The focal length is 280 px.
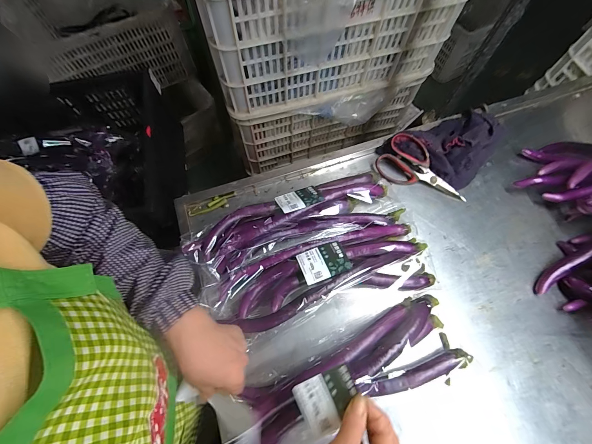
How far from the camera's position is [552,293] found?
1.668 feet

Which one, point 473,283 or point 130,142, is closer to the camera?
point 473,283

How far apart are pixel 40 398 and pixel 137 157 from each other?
828mm

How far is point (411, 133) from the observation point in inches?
22.64

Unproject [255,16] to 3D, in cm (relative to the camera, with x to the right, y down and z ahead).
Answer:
(-7.7, -39.2, 53.7)

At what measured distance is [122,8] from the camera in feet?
4.26

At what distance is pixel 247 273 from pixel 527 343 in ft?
1.61

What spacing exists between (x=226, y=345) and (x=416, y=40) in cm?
81.4

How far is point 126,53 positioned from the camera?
3.860 feet

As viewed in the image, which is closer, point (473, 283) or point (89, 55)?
point (473, 283)

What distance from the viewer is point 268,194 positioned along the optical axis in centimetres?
58.5

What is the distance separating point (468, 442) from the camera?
1.454 feet

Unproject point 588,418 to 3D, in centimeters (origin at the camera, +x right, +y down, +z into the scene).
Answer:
(45.7, 30.7, 44.1)

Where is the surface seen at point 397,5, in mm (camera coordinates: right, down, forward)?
(220, -470, 611)

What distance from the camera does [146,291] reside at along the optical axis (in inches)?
12.67

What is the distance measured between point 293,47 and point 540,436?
2.726 feet

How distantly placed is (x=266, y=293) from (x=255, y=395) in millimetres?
148

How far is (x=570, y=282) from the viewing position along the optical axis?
0.49 m

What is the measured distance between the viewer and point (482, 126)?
0.58m

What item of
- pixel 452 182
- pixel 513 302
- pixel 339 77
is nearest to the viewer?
pixel 513 302

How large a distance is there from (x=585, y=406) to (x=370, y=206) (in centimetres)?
46.5

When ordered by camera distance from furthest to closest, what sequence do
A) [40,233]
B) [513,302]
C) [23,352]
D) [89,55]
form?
1. [89,55]
2. [513,302]
3. [40,233]
4. [23,352]

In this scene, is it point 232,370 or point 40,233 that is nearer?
point 40,233
